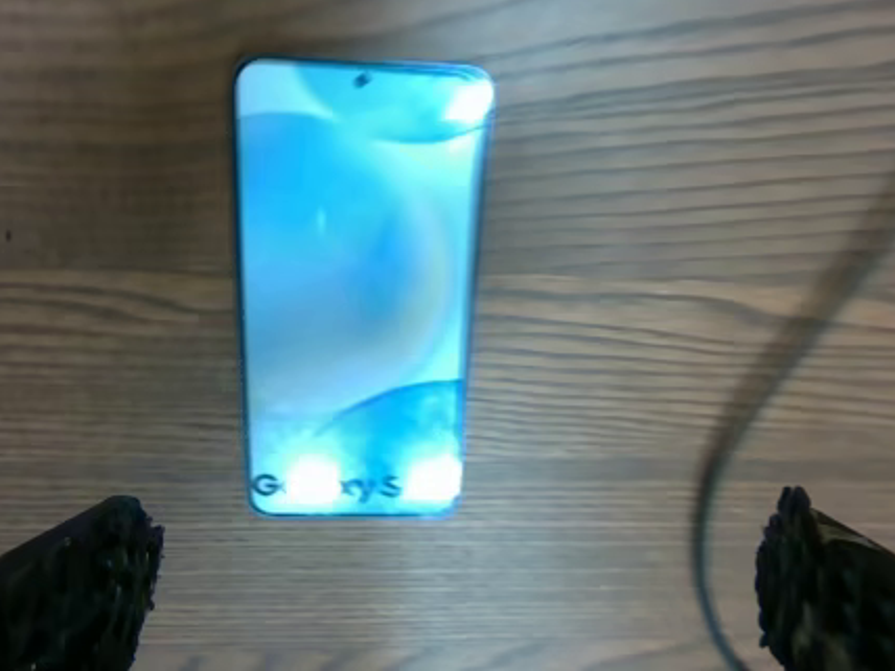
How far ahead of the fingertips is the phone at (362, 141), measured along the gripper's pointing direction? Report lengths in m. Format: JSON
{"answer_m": 0.131}

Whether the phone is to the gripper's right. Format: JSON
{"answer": false}

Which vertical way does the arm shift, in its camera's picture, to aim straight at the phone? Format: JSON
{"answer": "up"}

